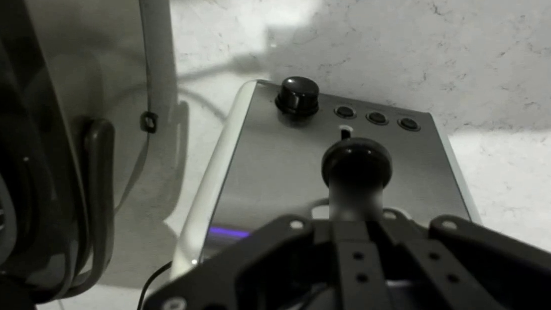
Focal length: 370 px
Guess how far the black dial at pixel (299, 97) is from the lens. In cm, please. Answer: 23
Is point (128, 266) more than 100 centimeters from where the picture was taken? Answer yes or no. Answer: No
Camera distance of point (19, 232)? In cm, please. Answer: 18
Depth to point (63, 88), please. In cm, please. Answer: 16
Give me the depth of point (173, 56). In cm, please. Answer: 28
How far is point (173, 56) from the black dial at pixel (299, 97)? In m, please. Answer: 0.12
